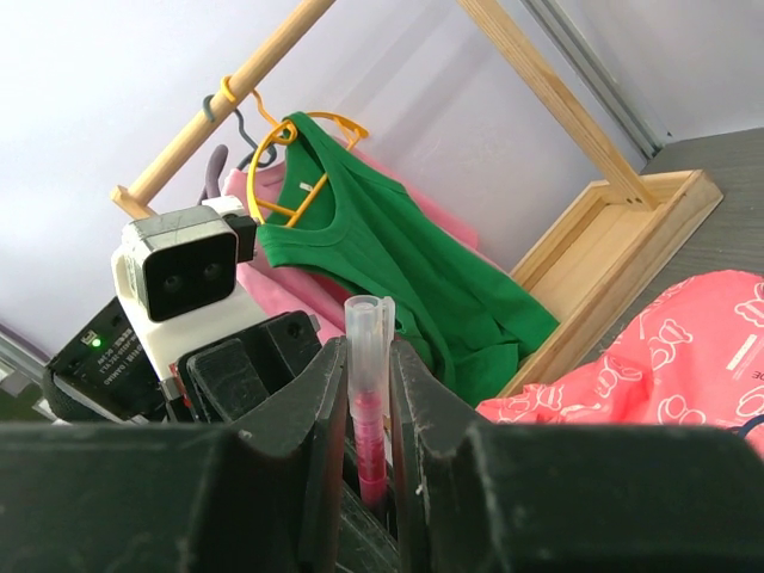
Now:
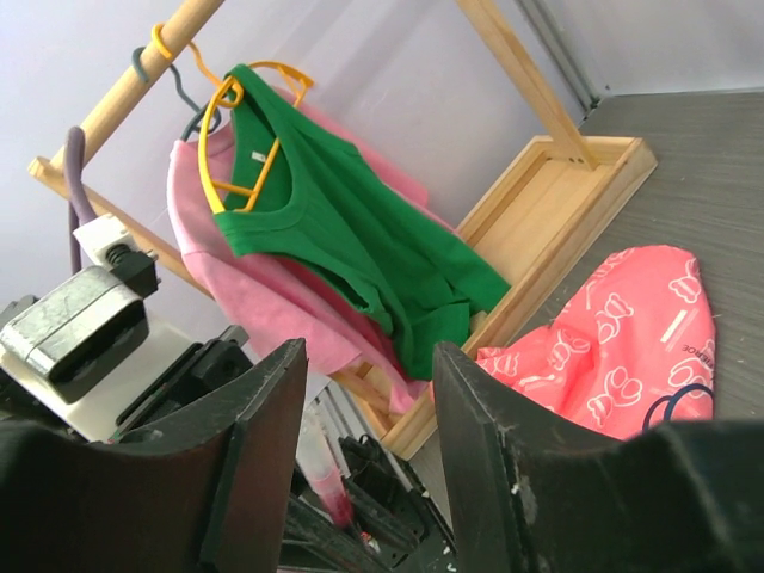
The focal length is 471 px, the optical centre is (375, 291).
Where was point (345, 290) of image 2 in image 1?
hidden
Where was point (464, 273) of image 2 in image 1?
[513, 312]
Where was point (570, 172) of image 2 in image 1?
[628, 214]
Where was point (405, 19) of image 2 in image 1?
[456, 77]
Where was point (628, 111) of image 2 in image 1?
[691, 153]
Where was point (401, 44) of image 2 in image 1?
[453, 99]
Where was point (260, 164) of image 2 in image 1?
[306, 192]
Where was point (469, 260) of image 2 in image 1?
[517, 298]
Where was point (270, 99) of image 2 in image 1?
[322, 140]
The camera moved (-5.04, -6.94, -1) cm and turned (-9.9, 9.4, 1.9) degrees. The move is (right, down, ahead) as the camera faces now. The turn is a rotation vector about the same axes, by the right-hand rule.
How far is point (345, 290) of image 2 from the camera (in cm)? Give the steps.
Same point in image 1: hidden, so can't triangulate
Depth ≈ 54.2 cm
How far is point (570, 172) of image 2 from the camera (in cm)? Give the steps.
Same point in image 1: (628, 214)
Lens distortion: small
Corrected for the turn = (628, 214) rotated by (9.9, -9.4, -1.9) degrees = (540, 129)
Disparity in y = 129 - 172 = -43 px
Pixels from centre = 129 - 291 = -162 px
Depth = (focal length · move down - pixels from centre · move ahead) / disparity = (471 · (-6.94) - (-162) · (-1)) / (-43) = (-3268.74 - 162) / (-43) = -3430.74 / (-43) = 79.8 cm
